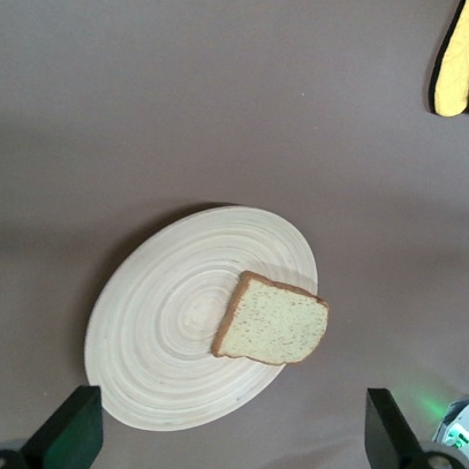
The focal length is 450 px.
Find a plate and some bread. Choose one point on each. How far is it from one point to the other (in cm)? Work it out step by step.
Plate: at (159, 309), depth ≈ 50.7 cm
Bread: at (274, 323), depth ≈ 57.7 cm
Gap in the image plane ≈ 13.6 cm
Depth gap = 57.7 − 50.7 = 7.0 cm
Straight-line distance = √(gap in the image plane² + depth gap²) = √(13.6² + 7.0²) = 15.3 cm
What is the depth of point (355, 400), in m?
0.855
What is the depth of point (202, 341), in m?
0.564
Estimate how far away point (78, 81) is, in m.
0.384
